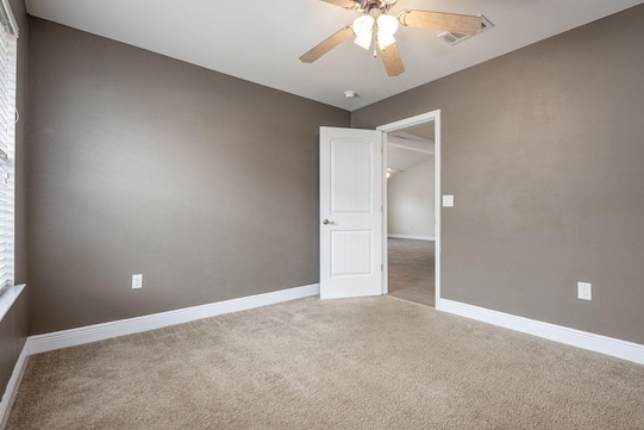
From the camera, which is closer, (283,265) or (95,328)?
(95,328)

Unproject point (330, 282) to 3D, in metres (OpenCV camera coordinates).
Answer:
(0.11, 0.78, 3.72)

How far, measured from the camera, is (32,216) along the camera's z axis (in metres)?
2.43

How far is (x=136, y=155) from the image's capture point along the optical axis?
282 cm

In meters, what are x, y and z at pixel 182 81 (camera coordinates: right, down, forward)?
(-1.26, -1.22, 3.06)

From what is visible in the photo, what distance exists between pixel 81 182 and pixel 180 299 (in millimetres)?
1235

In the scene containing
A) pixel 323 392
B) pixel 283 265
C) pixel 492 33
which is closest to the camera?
pixel 323 392

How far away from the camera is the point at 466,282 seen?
305 cm

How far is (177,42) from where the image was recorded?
8.94 ft

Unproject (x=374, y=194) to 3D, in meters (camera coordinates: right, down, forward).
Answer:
(0.65, -0.25, 3.90)

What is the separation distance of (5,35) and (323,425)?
270 centimetres

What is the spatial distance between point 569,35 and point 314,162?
266 cm

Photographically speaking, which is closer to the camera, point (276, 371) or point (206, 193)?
point (276, 371)

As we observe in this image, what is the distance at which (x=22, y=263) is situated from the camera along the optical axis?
2.24 m

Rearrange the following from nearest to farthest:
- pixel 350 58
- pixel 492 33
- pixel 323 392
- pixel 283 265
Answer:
pixel 323 392 → pixel 492 33 → pixel 350 58 → pixel 283 265

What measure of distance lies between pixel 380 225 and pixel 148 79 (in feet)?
9.08

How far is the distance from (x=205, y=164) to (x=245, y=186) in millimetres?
453

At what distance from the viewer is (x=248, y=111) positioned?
3461 millimetres

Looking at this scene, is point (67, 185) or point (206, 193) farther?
point (206, 193)

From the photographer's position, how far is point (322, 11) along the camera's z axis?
221 cm

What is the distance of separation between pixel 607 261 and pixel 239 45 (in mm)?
3281

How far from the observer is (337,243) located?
3776 mm

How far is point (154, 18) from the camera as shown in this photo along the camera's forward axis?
241 cm
